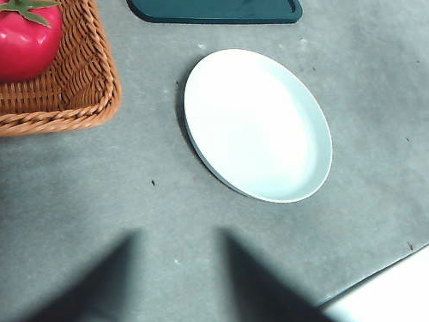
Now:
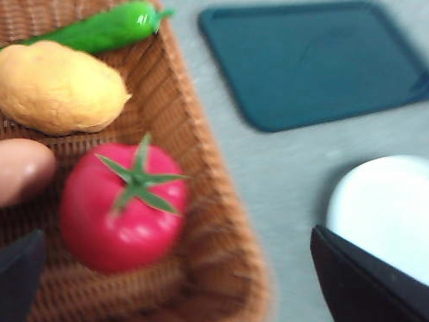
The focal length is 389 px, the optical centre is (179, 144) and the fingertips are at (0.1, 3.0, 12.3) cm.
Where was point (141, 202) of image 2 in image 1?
[21, 16]
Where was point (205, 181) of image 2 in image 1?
[83, 24]
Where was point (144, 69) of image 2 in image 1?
out of view
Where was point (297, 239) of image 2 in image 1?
[162, 98]
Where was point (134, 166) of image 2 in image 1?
out of view
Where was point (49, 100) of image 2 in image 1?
out of view
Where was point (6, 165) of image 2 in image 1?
out of view
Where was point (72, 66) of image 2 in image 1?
out of view
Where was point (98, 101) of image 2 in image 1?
out of view
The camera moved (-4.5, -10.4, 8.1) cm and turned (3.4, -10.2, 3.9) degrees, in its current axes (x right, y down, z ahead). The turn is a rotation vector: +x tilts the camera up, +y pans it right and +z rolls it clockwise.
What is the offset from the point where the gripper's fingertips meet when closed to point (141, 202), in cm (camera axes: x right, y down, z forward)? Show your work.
Match in image 1: (21, 16)
Lens distortion: small
With the camera's turn undone = (21, 16) rotated by (-3.4, 10.2, -3.9) degrees = (92, 55)
Shift in y = 55 - 202 = -147 px
Pixels from centre = 55 - 144 = -89 px
Depth = (focal length × move down - pixels from centre × move ahead) / shift = (389 × (-10.4) - (-89) × 8.1) / (-147) = (-4045.6 - (-720.9)) / (-147) = -3324.7 / (-147) = 22.6 cm
Right of the camera = (x - centre x) × depth / focal length = (141 - 179) × 22.6 / 389 = -2.2 cm
Down from the camera = (y - centre y) × depth / focal length = (202 - 144) × 22.6 / 389 = 3.4 cm
From the fingertips = (right, down, depth) - fingertips = (-2.2, 3.4, 22.6) - (0.1, 3.0, 12.3) = (-2.3, 0.4, 10.3) cm
Between the fingers? no
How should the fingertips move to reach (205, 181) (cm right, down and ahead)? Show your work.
Match in image 1: (83, 24)
Lens distortion: small
With the camera's turn undone = (83, 24) rotated by (-3.4, 10.2, -3.9) degrees = (148, 56)
Shift in y = 56 - 181 = -125 px
Pixels from centre = 56 - 144 = -88 px
Depth = (focal length × move down - pixels from centre × move ahead) / shift = (389 × (-10.4) - (-88) × 8.1) / (-125) = (-4045.6 - (-712.8)) / (-125) = -3332.8 / (-125) = 26.7 cm
Right of the camera = (x - centre x) × depth / focal length = (205 - 179) × 26.7 / 389 = 1.8 cm
Down from the camera = (y - centre y) × depth / focal length = (181 - 144) × 26.7 / 389 = 2.5 cm
From the fingertips = (right, down, depth) - fingertips = (1.8, 2.5, 26.7) - (0.1, 3.0, 12.3) = (1.7, -0.5, 14.4) cm
Between the fingers? no
